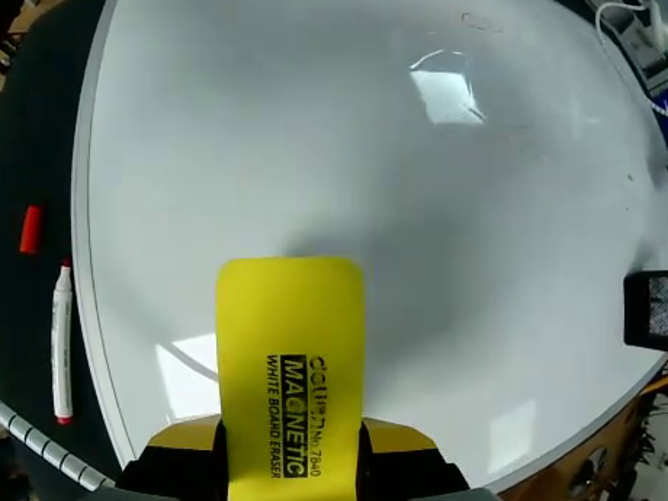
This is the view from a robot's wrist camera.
the surface at x=243, y=487 distance from lens (metres) ... 0.073
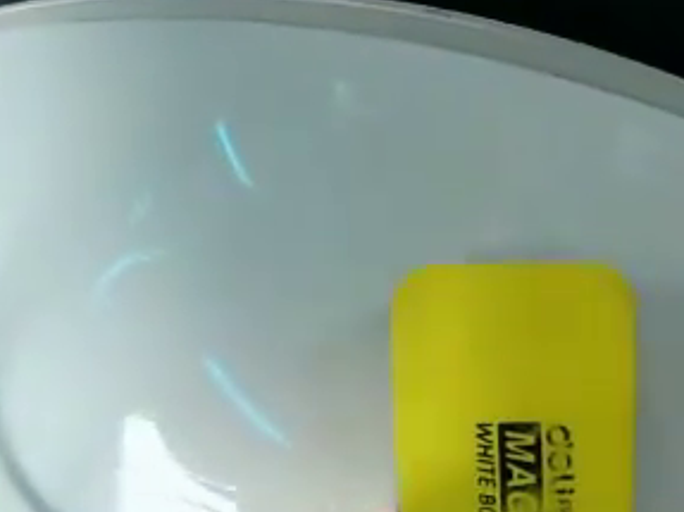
the yellow whiteboard eraser seen at x=515, y=482 distance from lens (metres) ... 0.079
